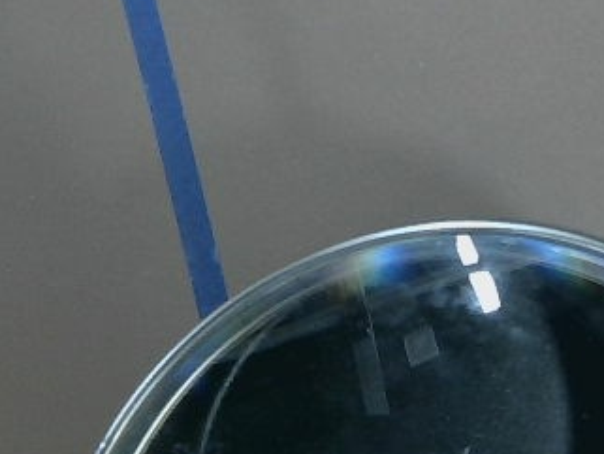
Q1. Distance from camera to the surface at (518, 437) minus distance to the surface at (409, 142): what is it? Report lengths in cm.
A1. -3.8 centimetres.

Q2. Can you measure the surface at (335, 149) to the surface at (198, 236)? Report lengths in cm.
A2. roughly 5.0 centimetres

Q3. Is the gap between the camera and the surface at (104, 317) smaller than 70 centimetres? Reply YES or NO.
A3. YES.

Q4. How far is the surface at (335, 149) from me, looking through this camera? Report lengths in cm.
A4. Estimated at 27.4 centimetres.

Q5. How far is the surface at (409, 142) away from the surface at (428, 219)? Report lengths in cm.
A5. About 2.5 centimetres, straight-line.

